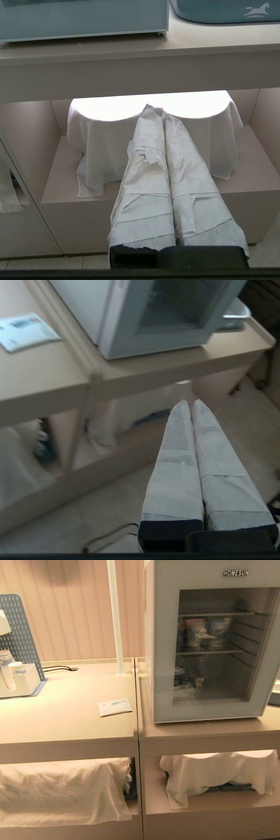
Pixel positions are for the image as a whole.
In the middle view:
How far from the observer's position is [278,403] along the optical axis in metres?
2.32

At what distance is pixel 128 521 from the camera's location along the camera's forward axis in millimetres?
1334

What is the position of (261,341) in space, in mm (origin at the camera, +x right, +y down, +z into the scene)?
(516, -335, 1022)

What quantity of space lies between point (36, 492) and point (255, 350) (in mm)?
974

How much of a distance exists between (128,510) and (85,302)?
107.6cm

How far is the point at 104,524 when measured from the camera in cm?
129.2

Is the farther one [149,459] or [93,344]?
[149,459]

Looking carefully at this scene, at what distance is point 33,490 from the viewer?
0.89m

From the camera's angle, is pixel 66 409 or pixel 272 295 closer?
pixel 66 409

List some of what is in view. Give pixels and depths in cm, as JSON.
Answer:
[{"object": "fridge door", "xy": [122, 330], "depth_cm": 55.4}]

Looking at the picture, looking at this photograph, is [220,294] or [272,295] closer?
[220,294]

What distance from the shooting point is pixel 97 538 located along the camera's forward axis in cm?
124.7

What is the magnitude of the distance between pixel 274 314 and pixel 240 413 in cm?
93.5

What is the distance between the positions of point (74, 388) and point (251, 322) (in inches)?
35.14

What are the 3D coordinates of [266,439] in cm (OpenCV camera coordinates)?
(106.9, 16.6, 201.4)

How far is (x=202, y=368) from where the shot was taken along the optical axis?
2.707 ft

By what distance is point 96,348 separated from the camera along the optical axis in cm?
64.0

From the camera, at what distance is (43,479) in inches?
35.36
